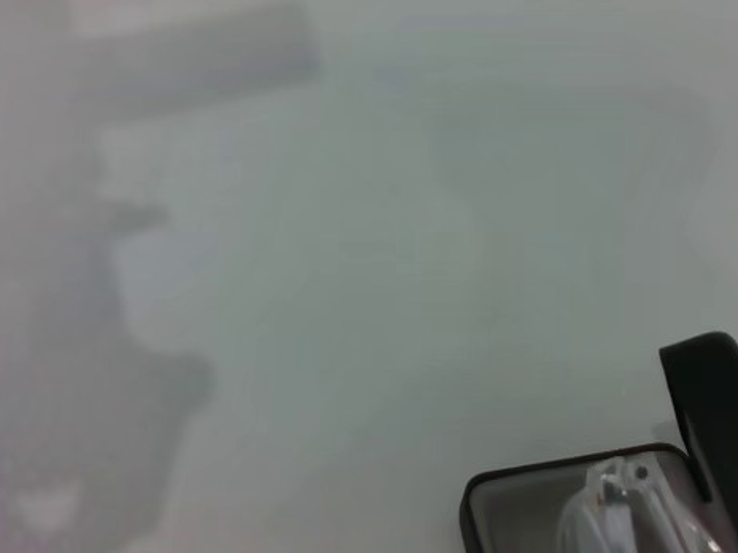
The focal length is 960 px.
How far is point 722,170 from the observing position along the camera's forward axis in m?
0.355

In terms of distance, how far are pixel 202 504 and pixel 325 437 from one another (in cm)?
3.9

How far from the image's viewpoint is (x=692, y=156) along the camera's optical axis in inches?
14.13

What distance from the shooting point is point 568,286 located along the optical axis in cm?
32.1

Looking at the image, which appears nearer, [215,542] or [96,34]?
[215,542]

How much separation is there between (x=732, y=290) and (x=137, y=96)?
0.731ft

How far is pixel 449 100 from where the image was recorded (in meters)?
0.369

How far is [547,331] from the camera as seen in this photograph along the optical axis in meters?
0.311

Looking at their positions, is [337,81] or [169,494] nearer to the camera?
[169,494]

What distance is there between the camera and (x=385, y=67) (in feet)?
1.238

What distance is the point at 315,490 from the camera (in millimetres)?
277

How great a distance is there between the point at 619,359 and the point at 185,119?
0.578 feet

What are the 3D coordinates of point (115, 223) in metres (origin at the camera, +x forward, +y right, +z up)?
(0.328, -0.084, 0.017)

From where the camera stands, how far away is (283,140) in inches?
13.91

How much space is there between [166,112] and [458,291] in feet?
0.418

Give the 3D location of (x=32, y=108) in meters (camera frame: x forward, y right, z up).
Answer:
(0.355, -0.118, 0.059)

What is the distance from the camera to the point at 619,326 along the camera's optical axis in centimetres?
31.2

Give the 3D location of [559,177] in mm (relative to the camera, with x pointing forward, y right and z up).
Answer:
(350, 69, 36)

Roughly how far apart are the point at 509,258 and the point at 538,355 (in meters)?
0.039

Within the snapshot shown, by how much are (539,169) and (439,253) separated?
5.5 centimetres
